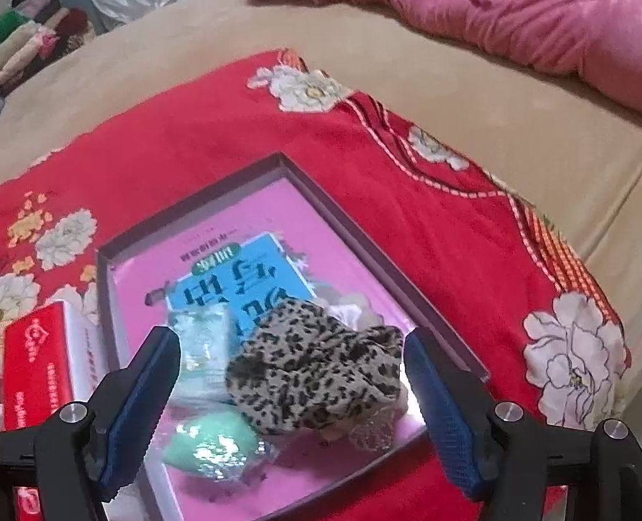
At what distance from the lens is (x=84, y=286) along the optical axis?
37.1cm

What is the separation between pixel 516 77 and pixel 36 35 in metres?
1.976

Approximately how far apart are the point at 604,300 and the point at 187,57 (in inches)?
35.82

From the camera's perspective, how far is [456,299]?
0.892ft

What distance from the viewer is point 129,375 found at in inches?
3.51

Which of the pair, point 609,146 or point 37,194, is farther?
point 37,194

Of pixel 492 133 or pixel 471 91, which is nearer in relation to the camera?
pixel 492 133

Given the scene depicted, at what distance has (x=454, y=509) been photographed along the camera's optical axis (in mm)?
198

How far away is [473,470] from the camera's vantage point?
0.068 metres

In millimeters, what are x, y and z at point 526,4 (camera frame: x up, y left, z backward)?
(362, -309, -423)

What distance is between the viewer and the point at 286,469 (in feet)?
0.746

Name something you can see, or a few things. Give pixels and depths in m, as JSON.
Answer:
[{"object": "wide bed", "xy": [590, 176], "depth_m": 0.326}, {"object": "red flowered blanket", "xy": [431, 202], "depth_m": 0.343}]

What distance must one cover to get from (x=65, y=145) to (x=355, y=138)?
0.549 m

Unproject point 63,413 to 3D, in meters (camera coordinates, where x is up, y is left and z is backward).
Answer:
(-0.036, 0.057, -0.070)

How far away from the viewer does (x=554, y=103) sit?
411 millimetres

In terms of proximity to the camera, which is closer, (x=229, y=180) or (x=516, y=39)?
(x=229, y=180)

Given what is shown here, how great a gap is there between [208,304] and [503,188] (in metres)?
0.277

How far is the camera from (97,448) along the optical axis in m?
0.067
